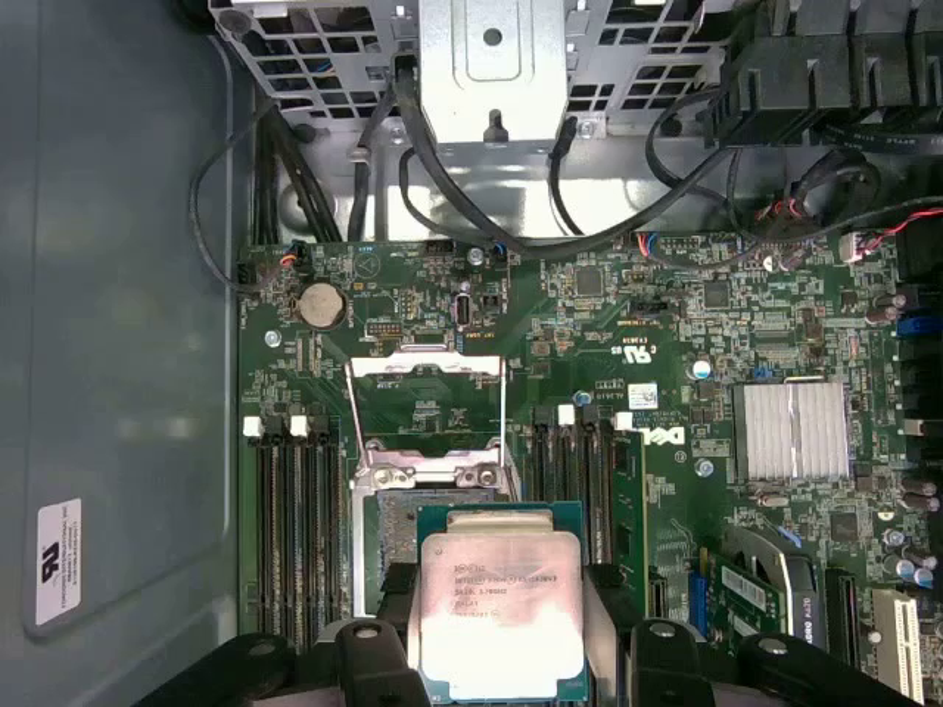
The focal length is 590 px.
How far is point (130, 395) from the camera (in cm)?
19.0
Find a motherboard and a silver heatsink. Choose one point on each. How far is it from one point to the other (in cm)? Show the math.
Motherboard: pixel (715, 411), depth ≈ 26.2 cm
Silver heatsink: pixel (790, 423), depth ≈ 24.9 cm
Difference in the image plane ≈ 2.8 cm
Depth difference = 26.2 − 24.9 = 1.3 cm
Distance = √(difference in the image plane² + depth difference²) = √(2.8² + 1.3²) = 3.1 cm
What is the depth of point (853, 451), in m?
0.260
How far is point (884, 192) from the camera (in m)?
0.260
